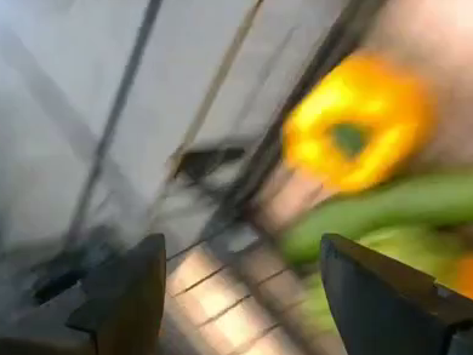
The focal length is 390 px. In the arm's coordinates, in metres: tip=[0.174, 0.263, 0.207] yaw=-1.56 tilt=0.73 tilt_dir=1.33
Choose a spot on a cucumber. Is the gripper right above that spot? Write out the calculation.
Cucumber: at (399, 205)
Where the gripper would land: (409, 183)
Error right in the image ≈ -0.003 m
Error up in the image ≈ -0.013 m
Image right, in the arm's axes = (cos(yaw), sin(yaw)) = (cos(-1.56), sin(-1.56)) = (0.011, -1.000)
Image up, in the arm's axes = (-sin(yaw), cos(yaw)) = (1.000, 0.011)
Move = error right · image right + error up · image up = -0.003 · (0.011, -1.000) + (-0.013) · (1.000, 0.011) = (-0.013, 0.003) m
Goal = tip + move = (0.174, 0.263) + (-0.013, 0.003) = (0.161, 0.266) m
Distance to move = √((-0.013)² + 0.003²) = 0.013 m
Lined up (within 0.02 m)? 0.013 < 0.02, so yes
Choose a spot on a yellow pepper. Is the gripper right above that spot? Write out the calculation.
Yellow pepper: at (357, 119)
Where the gripper would land: (409, 183)
Error right in the image ≈ -0.025 m
Error up in the image ≈ 0.038 m
Image right, in the arm's axes = (cos(yaw), sin(yaw)) = (cos(-1.56), sin(-1.56)) = (0.011, -1.000)
Image up, in the arm's axes = (-sin(yaw), cos(yaw)) = (1.000, 0.011)
Move = error right · image right + error up · image up = -0.025 · (0.011, -1.000) + 0.038 · (1.000, 0.011) = (0.038, 0.025) m
Goal = tip + move = (0.174, 0.263) + (0.038, 0.025) = (0.212, 0.288) m
Distance to move = √(0.038² + 0.025²) = 0.045 m
Lined up (within 0.02 m)? 0.045 ≥ 0.02, so no
